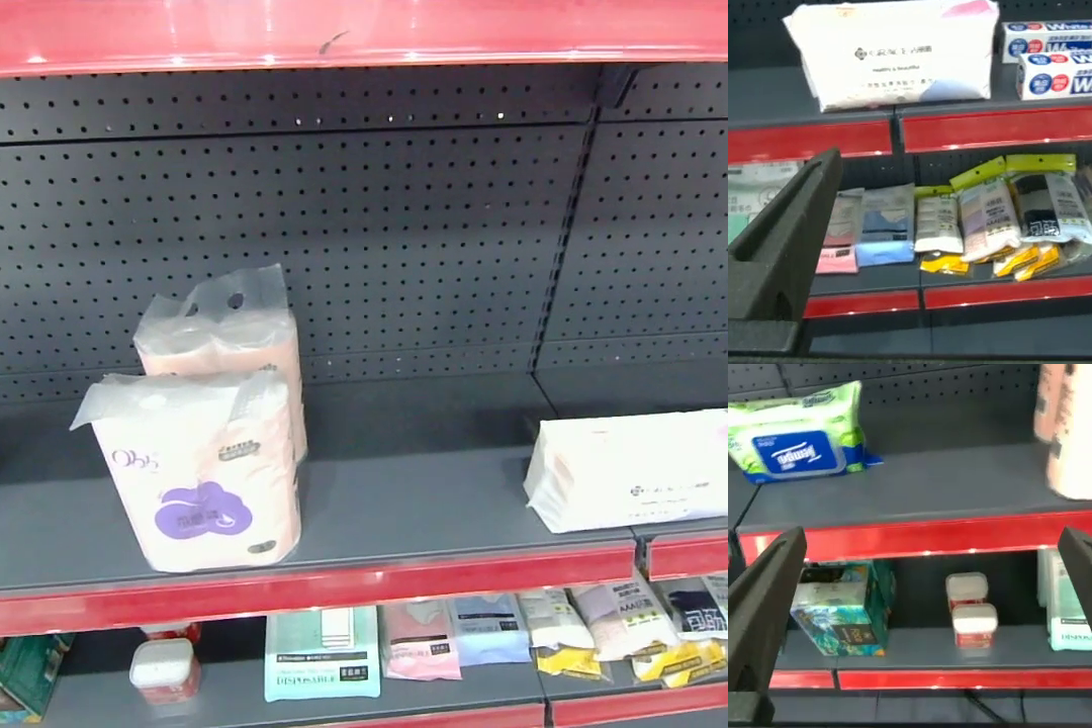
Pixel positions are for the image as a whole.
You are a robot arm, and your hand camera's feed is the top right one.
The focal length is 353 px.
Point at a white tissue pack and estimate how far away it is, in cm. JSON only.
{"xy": [894, 52], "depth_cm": 36.5}
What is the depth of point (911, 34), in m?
0.358
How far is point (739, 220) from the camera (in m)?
0.730
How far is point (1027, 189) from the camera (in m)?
0.756
